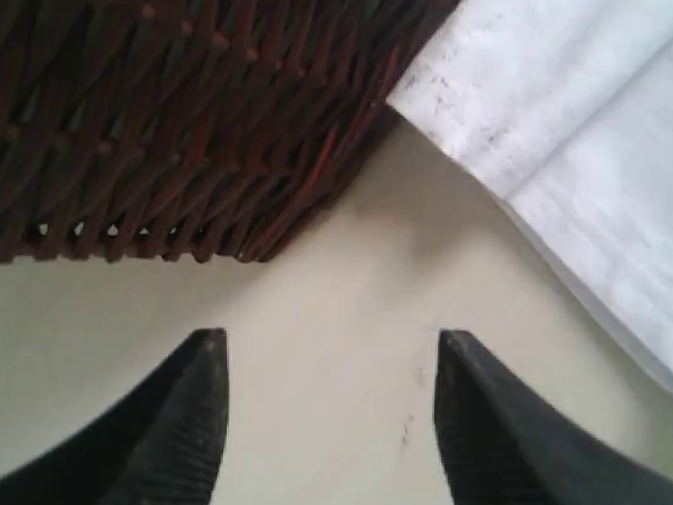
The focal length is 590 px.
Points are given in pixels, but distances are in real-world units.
Question: What distance separates the spot at pixel 365,347 from the spot at pixel 426,252? Tell me briefly.
Answer: About 5 centimeters.

Question: How far into the scene is the spot at pixel 48,350, counting from the camera? Tell me briefly.
Answer: I'd estimate 42 centimeters.

Question: Please identify which of the spot at pixel 143,324 and the spot at pixel 104,118 is nearest the camera. Tell me briefly.
Answer: The spot at pixel 104,118 is nearer the lens.

Question: is the spot at pixel 426,252 more distant from the lens than the spot at pixel 455,460
Yes or no?
Answer: Yes

Question: Not the pixel distance, the real one: how far is the spot at pixel 455,460 from the spot at pixel 104,118? Tell me briefly.
Answer: My estimate is 12 centimeters.

